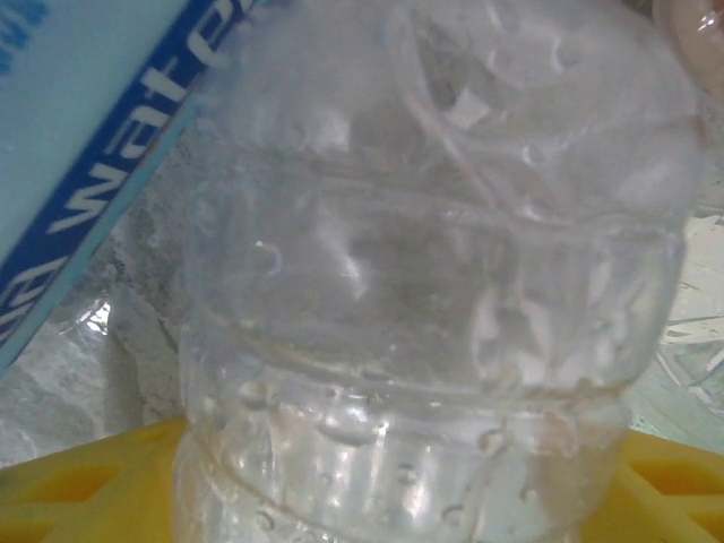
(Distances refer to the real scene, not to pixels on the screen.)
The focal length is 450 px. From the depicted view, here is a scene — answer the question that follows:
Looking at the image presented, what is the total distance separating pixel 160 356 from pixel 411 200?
0.204 feet

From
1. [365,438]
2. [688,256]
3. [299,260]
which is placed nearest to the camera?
[365,438]

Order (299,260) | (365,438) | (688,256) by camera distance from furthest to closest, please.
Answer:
(688,256) > (299,260) > (365,438)

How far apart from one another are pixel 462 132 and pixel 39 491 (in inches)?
3.62

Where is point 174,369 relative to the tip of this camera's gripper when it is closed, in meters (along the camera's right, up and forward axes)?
(-0.043, 0.014, 0.003)

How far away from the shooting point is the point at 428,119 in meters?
0.09

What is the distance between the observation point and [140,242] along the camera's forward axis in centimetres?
8.8

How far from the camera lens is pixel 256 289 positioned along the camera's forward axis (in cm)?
7.8

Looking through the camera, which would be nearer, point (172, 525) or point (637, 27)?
point (172, 525)

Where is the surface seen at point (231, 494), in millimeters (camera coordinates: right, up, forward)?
(-19, -30, 60)

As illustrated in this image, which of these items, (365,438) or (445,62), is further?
(445,62)

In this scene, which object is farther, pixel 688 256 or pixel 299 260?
pixel 688 256

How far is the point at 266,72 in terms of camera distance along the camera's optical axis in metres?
0.08

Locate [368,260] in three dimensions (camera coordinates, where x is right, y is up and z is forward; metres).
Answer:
(0.000, 0.002, 0.081)

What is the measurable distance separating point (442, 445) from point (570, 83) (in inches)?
3.05

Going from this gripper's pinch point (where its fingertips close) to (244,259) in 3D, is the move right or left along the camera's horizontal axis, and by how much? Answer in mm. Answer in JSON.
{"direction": "left", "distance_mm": 23}

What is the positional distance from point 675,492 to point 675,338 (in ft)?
0.21

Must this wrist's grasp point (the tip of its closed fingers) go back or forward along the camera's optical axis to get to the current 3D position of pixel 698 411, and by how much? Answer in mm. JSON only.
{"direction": "forward", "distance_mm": 36}

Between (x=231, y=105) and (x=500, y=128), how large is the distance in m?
0.05

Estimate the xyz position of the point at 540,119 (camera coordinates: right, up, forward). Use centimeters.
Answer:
(3.5, 3.1, 9.0)

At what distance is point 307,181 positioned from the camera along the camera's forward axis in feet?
0.27

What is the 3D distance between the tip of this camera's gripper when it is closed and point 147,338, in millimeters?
52

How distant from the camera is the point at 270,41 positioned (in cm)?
8.1

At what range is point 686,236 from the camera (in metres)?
0.11

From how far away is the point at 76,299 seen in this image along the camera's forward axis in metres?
0.09

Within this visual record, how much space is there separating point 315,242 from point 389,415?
1.36 inches

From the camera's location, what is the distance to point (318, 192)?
82 mm
